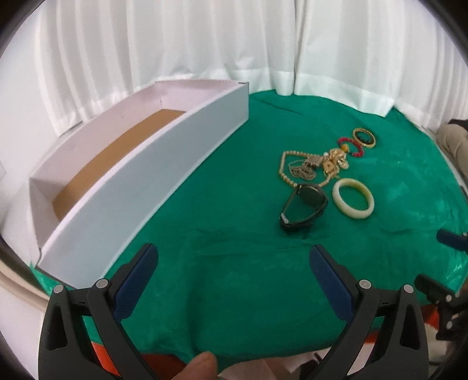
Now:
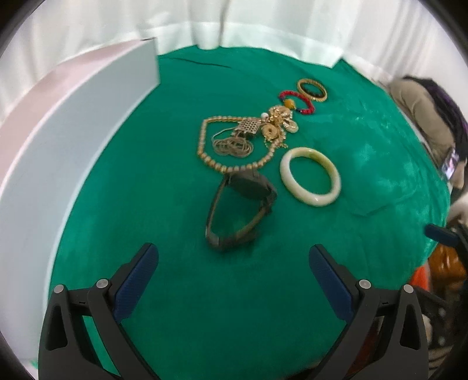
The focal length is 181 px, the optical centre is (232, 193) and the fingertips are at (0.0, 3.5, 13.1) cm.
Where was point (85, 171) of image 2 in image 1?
[186, 174]
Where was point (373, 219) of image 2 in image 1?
[399, 237]
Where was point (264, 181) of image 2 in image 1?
[321, 192]
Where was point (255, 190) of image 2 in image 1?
[314, 198]
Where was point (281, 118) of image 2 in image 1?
[337, 157]
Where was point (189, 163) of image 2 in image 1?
[272, 178]
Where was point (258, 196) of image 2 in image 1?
[316, 203]
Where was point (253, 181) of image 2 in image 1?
[314, 190]
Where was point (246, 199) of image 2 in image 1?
[307, 205]
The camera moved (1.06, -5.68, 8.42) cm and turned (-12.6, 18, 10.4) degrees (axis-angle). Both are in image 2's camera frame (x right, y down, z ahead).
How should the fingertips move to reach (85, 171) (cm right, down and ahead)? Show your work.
In image 1: (186, 174)
Lens distortion: too large to triangulate
Depth ~ 16.2 cm
Right of the camera ~ -17.7 cm
Down from the camera ~ -2.6 cm
Offset = (right, down, depth) - fingertips = (-17.7, -2.6, 16.2) - (0.0, 3.5, 13.1) = (-17.7, -6.1, 3.1) cm
If I closed now, would that point be between the fingertips? no
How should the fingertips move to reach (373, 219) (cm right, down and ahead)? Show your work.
In image 1: (399, 237)
Lens distortion: too large to triangulate
Depth ~ 17.8 cm
Right of the camera ~ 18.0 cm
Down from the camera ~ 3.4 cm
Offset = (right, down, depth) - fingertips = (18.0, 3.4, 17.8) - (0.0, 3.5, 13.1) = (18.0, -0.1, 4.7) cm
If I closed now, would that point be between the fingertips? no
